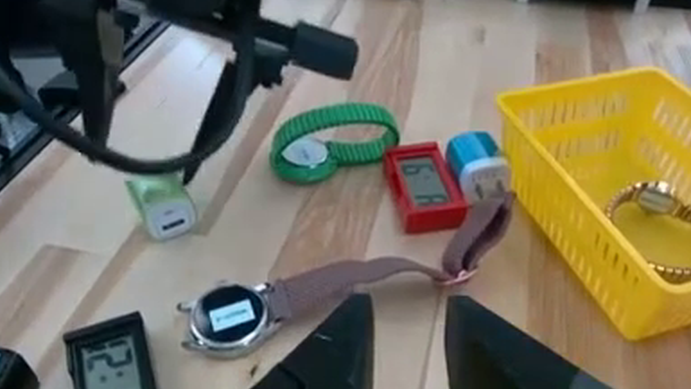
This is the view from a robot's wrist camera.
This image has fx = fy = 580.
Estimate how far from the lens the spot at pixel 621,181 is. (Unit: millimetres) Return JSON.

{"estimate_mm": 357}

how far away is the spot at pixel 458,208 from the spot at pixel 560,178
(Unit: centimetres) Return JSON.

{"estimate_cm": 6.2}

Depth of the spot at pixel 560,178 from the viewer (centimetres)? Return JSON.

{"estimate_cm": 28.2}

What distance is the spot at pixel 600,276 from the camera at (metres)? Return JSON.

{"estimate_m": 0.276}

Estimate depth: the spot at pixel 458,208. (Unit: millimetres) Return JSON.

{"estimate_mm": 325}

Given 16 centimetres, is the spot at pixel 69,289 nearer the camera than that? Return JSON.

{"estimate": false}

